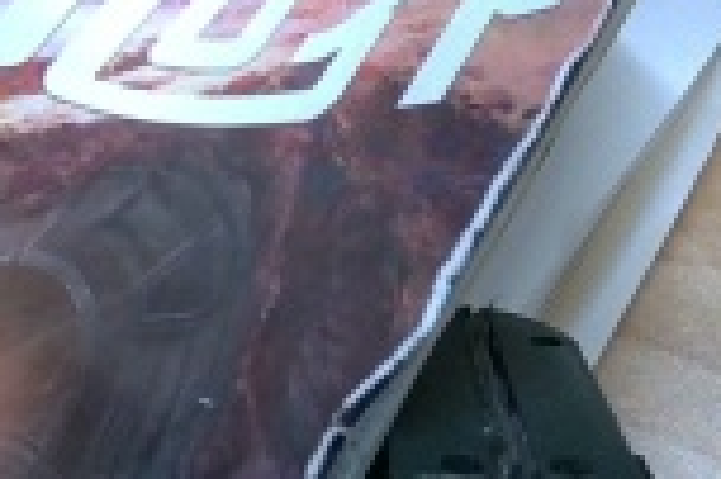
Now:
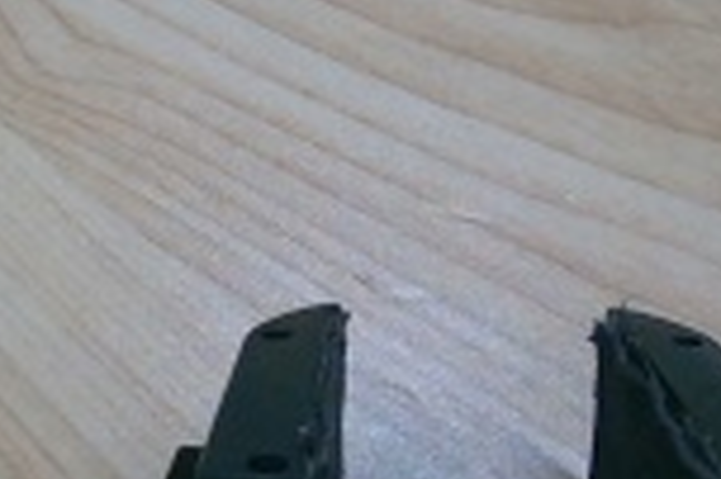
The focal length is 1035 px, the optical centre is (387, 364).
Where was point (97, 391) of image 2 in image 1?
out of view
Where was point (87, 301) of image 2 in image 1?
out of view
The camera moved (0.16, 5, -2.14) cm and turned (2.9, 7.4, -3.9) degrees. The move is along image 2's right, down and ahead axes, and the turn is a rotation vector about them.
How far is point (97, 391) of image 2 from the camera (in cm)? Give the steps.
In image 1: out of view, so can't triangulate
Estimated depth ≈ 11.8 cm
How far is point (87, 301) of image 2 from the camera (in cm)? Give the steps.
In image 1: out of view, so can't triangulate
Estimated depth ≈ 12.5 cm
